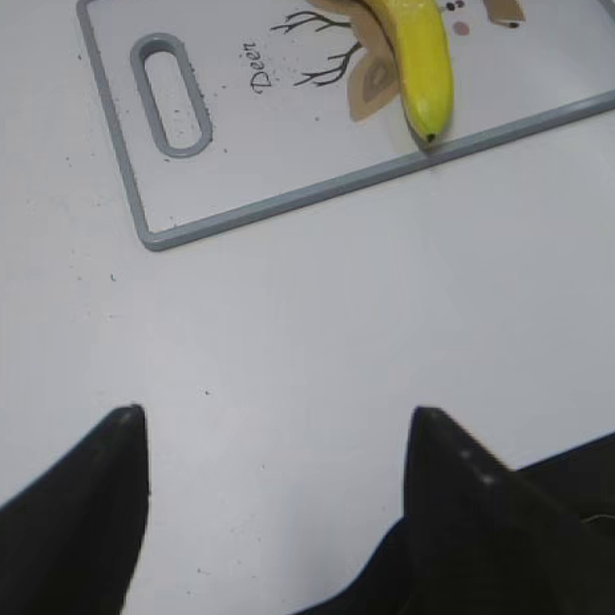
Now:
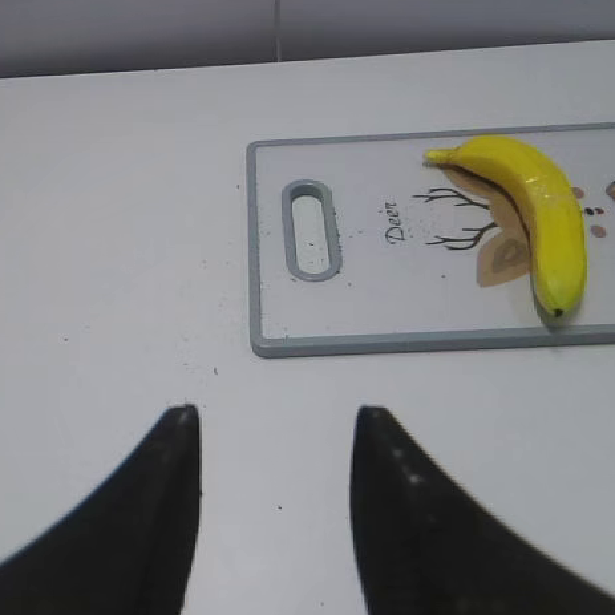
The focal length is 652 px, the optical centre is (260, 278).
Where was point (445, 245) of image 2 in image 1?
[313, 81]
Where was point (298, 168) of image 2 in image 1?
[139, 21]
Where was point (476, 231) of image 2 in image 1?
[341, 58]
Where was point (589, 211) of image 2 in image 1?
[450, 7]
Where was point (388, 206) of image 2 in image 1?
[247, 48]
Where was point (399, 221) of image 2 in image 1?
[261, 63]
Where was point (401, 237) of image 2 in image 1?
[267, 82]
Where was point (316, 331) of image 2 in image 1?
[203, 211]
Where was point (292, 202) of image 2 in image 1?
[145, 64]
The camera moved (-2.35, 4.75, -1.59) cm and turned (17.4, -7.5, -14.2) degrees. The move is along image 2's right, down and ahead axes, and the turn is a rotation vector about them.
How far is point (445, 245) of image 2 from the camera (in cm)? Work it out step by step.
Same point in image 1: (313, 81)
Lens distortion: small
With the camera's turn undone = (313, 81) rotated by (-17.4, 7.5, 14.2) degrees = (418, 310)
Disparity in y = 310 − 245 = 65 px
Pixels from centre = 310 − 278 = 32 px
Depth = (focal length × move down − pixels from centre × move ahead) / disparity = (652 × 4.75 − 32 × (-1.59)) / 65 = (3097 − (-50.88)) / 65 = 3147.88 / 65 = 48.4 cm
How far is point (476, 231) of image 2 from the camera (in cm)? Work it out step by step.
Same point in image 1: (341, 58)
Lens distortion: small
With the camera's turn undone = (341, 58) rotated by (-17.4, 7.5, 14.2) degrees = (450, 295)
Disparity in y = 295 − 231 = 64 px
Pixels from centre = 295 − 278 = 17 px
Depth = (focal length × move down − pixels from centre × move ahead) / disparity = (652 × 4.75 − 17 × (-1.59)) / 64 = (3097 − (-27.03)) / 64 = 3124.03 / 64 = 48.8 cm
